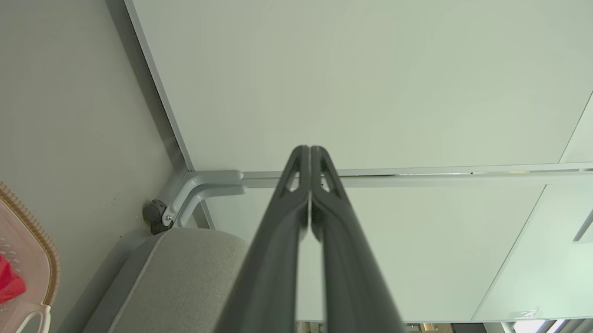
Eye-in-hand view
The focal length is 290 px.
**I'm checking: point x=26, y=47 further than 73 centimeters from the camera?**
Nope

**I'm checking: point x=86, y=133 further than 97 centimeters from the camera?**
Nope

**I'm checking: point x=233, y=106 further than 59 centimeters from the camera?**
Yep

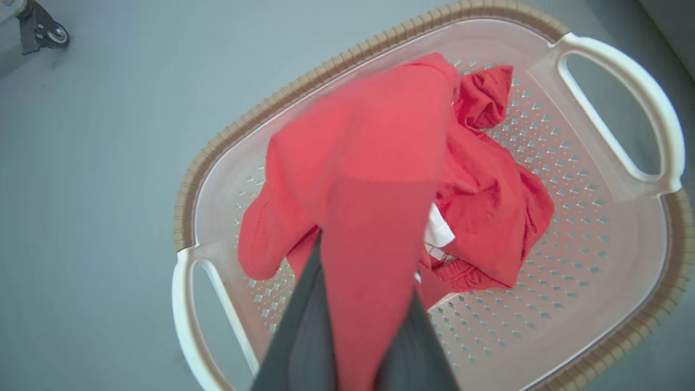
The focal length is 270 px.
**I'm checking: point x=137, y=240 further than 56 centimeters from the camera?**
Nope

**I'm checking: point x=448, y=331 further than 40 centimeters from the camera?**
Nope

**I'm checking: point x=63, y=224 further than 30 centimeters from the camera?**
Yep

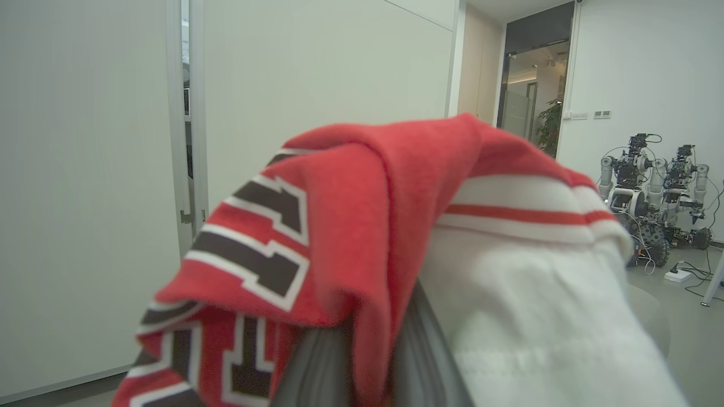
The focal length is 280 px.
**I'm checking: point x=158, y=277 further than 40 centimeters from the camera?**
Yep

**I'm checking: point x=584, y=18 further than 200 centimeters from the camera?**
Yep

**I'm checking: point x=193, y=193 further than 30 centimeters from the camera?**
Yep

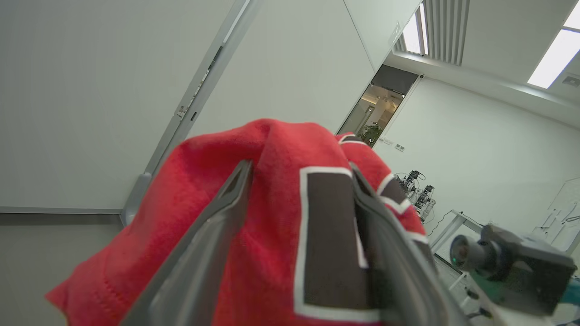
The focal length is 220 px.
**I'm checking: point x=475, y=133 further than 200 centimeters from the camera?**
Yep

**I'm checking: point x=205, y=122 further than 35 centimeters from the camera?**
Yep

**I'm checking: point x=81, y=67 further than 30 centimeters from the camera?**
Yep

